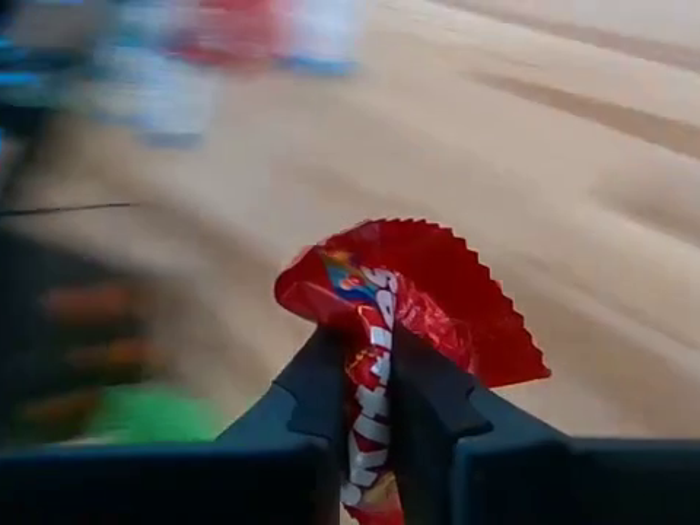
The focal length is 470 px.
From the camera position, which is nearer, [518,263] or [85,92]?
[518,263]

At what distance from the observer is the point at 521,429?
6.2 cm

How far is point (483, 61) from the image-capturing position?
12.85 inches

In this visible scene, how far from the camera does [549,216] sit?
0.29 m

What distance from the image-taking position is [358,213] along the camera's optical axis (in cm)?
34.2

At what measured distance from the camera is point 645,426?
24.5cm

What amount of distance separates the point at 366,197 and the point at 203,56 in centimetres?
24.6

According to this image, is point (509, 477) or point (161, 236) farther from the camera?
point (161, 236)

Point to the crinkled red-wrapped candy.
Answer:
(411, 305)

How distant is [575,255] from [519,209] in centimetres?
4.2

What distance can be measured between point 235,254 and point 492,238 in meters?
0.20

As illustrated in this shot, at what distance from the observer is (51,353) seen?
0.27 metres

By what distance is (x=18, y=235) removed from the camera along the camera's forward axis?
0.38 meters

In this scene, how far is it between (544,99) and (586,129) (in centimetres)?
3.3

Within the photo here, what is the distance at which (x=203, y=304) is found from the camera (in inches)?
15.15

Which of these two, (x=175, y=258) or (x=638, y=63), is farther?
(x=175, y=258)

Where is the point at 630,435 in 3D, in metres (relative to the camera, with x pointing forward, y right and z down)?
(0.246, 0.143, 0.088)

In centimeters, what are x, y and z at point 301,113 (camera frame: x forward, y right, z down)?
(38.5, -4.0, -12.2)
